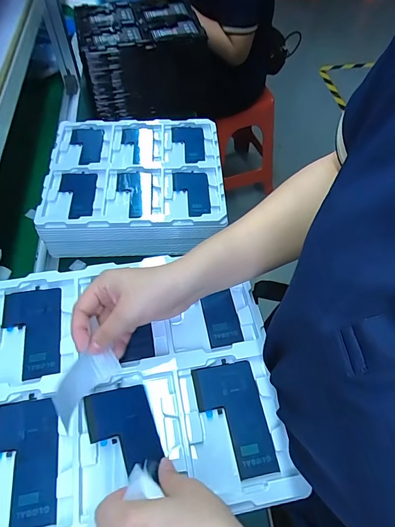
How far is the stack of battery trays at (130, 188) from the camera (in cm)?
70.0
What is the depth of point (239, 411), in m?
0.36
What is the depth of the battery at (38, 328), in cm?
40.9
